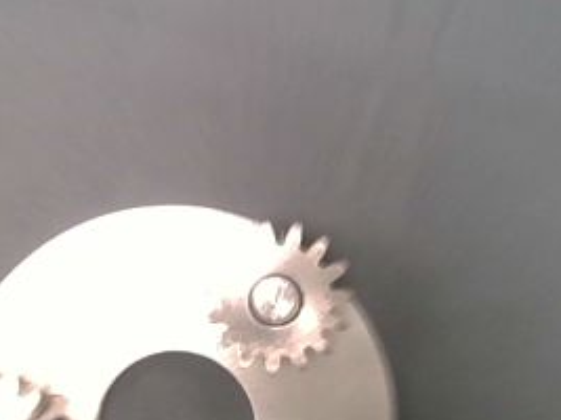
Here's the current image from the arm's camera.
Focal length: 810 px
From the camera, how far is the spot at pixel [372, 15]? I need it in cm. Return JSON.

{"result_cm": 24.9}

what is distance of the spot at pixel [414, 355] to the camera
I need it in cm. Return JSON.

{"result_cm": 25.4}

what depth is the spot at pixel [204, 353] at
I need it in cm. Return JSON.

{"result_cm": 24.3}

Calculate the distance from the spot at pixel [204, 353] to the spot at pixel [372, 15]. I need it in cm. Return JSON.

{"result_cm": 11.4}

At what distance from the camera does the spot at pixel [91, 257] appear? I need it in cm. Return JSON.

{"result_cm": 24.0}

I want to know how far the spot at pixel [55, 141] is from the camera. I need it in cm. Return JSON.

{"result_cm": 24.2}

